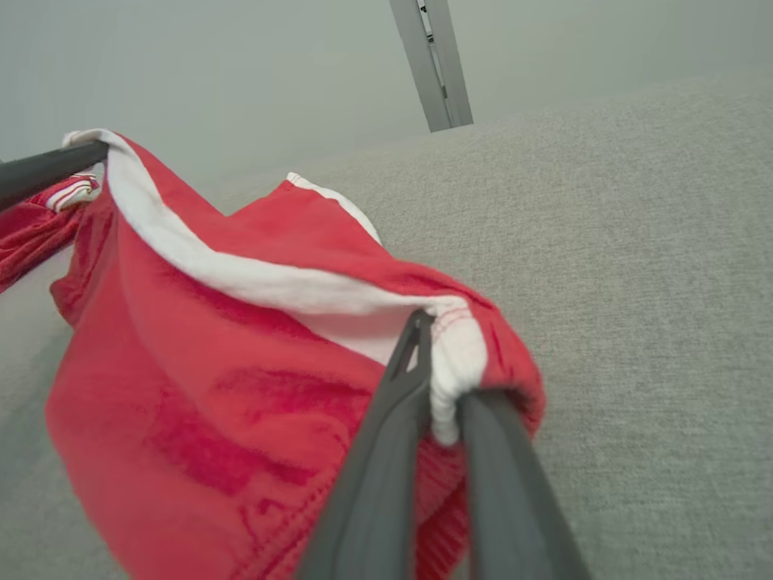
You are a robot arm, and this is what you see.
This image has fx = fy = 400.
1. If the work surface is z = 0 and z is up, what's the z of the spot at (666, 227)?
0.0 cm
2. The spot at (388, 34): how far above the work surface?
1.5 cm
